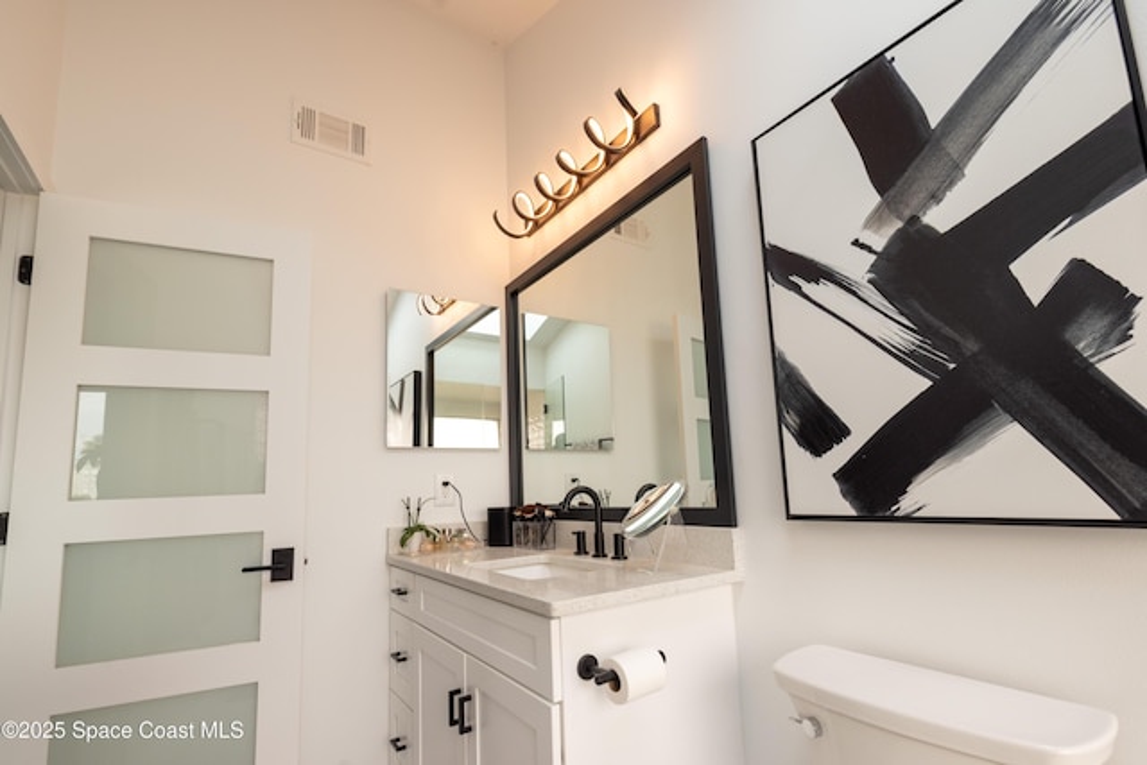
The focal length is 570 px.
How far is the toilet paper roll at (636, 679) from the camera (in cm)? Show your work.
Endpoints: (605, 665), (667, 665)
Physical span ≈ 12.4 cm
Span in pixels = 667 - 605 = 62 px
Distance = focal length * physical span / span in pixels = 570 * 12.4 / 62 = 114.0 cm
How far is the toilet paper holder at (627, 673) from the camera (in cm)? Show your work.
Endpoints: (576, 672), (665, 670)
Physical span ≈ 18.3 cm
Span in pixels = sqrt((665 - 576)^2 + (672 - 670)^2) = 89 px
Distance = focal length * physical span / span in pixels = 570 * 18.3 / 89 = 117.2 cm
